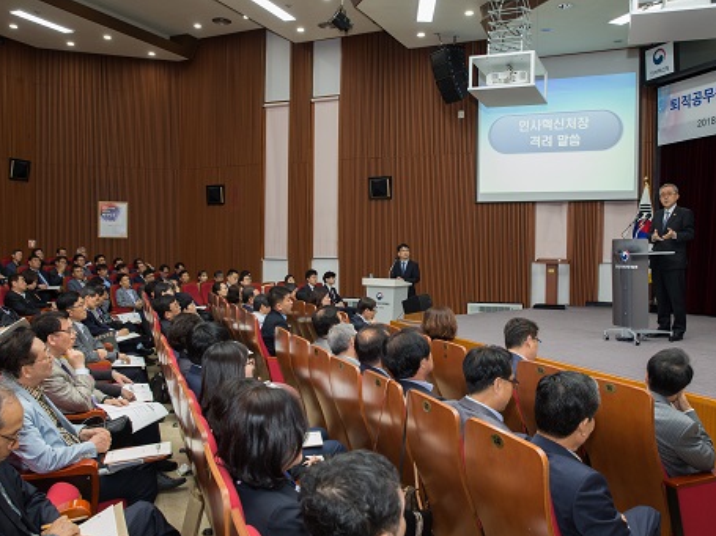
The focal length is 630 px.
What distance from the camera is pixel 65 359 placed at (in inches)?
151

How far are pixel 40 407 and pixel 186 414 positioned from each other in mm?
711

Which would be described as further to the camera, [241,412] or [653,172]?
[653,172]

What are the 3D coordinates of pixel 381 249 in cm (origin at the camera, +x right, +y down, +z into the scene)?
(44, -34, 1155)

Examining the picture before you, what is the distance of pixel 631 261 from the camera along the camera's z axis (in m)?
5.28

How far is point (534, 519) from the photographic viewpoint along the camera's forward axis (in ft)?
5.67

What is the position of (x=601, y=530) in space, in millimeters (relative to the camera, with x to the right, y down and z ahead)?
(654, 704, 1659)

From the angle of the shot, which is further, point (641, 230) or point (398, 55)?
point (398, 55)

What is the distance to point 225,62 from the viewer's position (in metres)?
13.1

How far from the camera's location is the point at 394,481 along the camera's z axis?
4.53 ft

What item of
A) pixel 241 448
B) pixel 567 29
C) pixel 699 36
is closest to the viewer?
pixel 241 448

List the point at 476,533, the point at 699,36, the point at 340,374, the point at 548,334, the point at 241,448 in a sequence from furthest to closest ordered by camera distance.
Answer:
the point at 548,334 > the point at 699,36 > the point at 340,374 > the point at 476,533 > the point at 241,448

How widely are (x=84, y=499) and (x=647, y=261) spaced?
15.0 ft

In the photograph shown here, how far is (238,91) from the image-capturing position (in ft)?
42.5

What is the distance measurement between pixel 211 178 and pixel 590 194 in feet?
25.2

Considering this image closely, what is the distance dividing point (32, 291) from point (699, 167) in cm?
932

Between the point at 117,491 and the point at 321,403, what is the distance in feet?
4.02

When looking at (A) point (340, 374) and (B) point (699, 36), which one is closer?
(A) point (340, 374)

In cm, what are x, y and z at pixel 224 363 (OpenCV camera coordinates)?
(-61, 44, 291)

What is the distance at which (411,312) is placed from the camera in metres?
8.58

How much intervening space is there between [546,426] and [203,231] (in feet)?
40.2

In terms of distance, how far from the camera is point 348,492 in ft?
4.26

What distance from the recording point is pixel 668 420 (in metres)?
2.29
